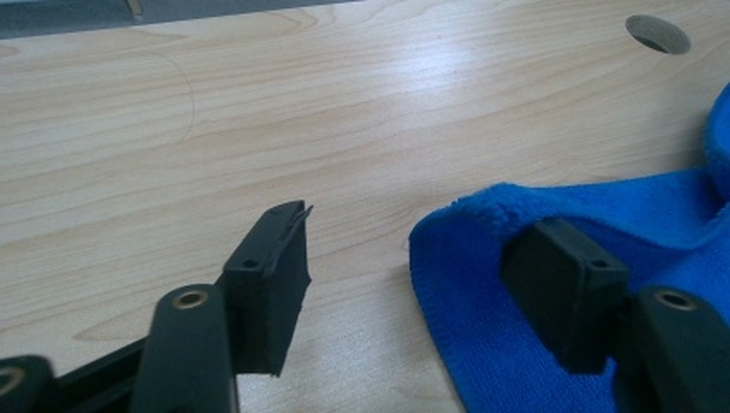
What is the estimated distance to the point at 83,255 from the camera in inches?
5.83

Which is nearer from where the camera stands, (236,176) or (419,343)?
(419,343)

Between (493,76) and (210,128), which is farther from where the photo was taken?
(493,76)

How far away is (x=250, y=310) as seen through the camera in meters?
0.071

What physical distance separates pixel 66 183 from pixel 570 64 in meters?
0.298

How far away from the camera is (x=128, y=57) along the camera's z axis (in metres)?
0.210

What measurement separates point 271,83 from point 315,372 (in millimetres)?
155

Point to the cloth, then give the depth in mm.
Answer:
(501,341), 137 mm

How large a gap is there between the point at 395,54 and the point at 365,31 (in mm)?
28

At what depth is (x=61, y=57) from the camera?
20.5cm

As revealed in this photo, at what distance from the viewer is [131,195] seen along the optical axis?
0.540 ft

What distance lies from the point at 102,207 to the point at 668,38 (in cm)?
39.2

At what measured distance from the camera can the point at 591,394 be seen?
125 mm

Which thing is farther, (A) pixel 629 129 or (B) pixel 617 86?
(B) pixel 617 86

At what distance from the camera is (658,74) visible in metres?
0.256

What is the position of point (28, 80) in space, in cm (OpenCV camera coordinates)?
(-17.6, -6.6, 19.4)

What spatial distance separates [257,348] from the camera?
0.072 metres

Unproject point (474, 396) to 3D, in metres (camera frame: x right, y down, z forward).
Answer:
(0.039, 0.068, 0.133)
